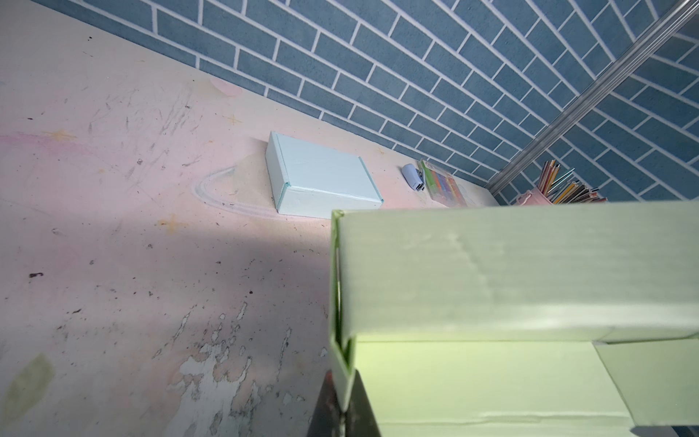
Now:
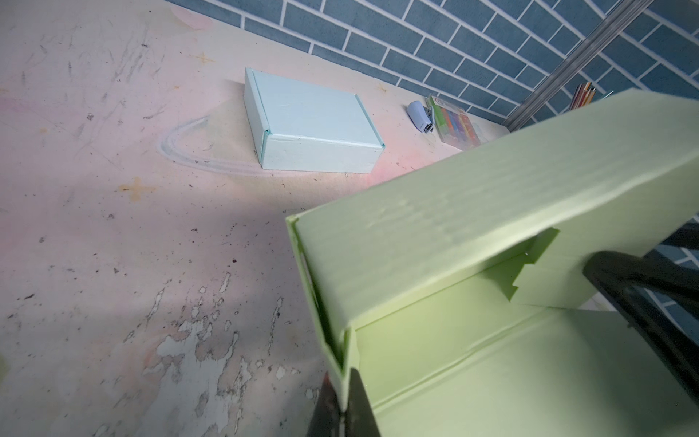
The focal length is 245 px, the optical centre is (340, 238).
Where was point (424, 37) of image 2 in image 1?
[416, 114]
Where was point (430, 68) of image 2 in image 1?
[422, 137]
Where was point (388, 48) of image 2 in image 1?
[386, 120]
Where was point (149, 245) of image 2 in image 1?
[179, 273]
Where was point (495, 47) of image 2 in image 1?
[475, 125]
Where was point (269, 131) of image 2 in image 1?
[288, 183]
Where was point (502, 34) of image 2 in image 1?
[480, 116]
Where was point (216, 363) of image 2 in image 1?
[230, 385]
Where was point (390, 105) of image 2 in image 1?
[387, 165]
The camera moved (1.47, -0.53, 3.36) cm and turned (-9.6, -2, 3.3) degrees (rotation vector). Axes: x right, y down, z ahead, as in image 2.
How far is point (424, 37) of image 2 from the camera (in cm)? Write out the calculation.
Same point in image 1: (416, 114)
Lens distortion: small, but non-square pixels can throw off triangulation
Depth by eye ≈ 51.9 cm
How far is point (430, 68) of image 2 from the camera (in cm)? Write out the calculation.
Same point in image 1: (422, 137)
Lens distortion: small, but non-square pixels can throw off triangulation
Depth by eye ≈ 57.9 cm
